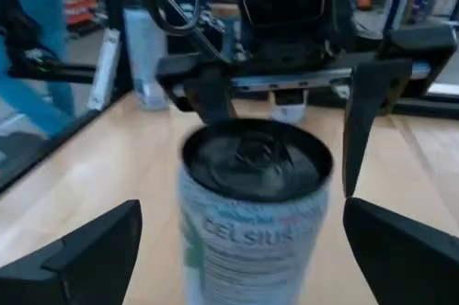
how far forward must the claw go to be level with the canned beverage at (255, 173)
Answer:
2.4 cm.
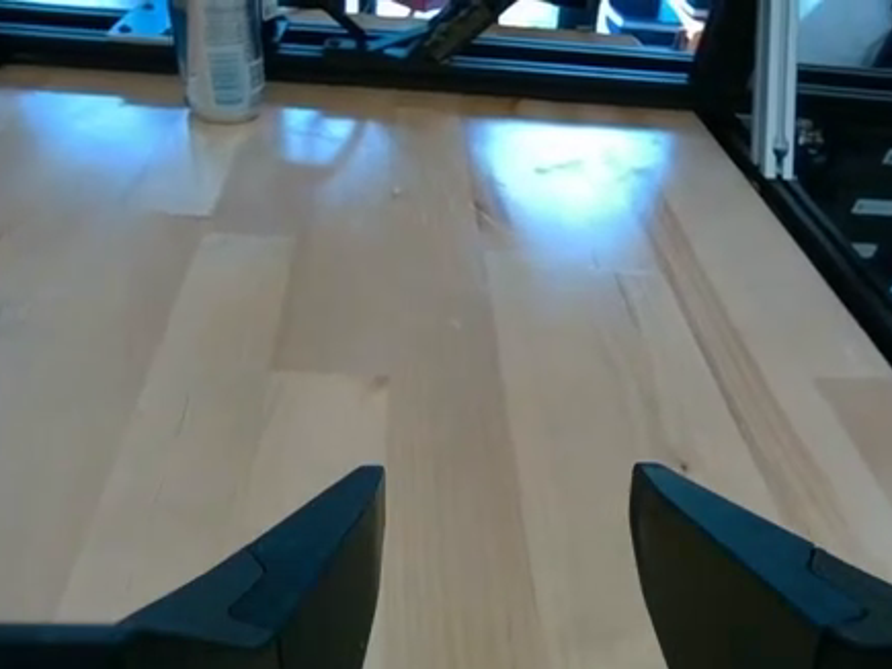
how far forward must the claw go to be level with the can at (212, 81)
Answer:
33.8 cm.
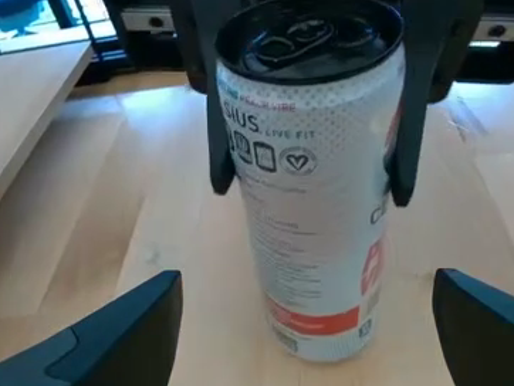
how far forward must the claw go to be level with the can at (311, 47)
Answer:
4.1 cm.
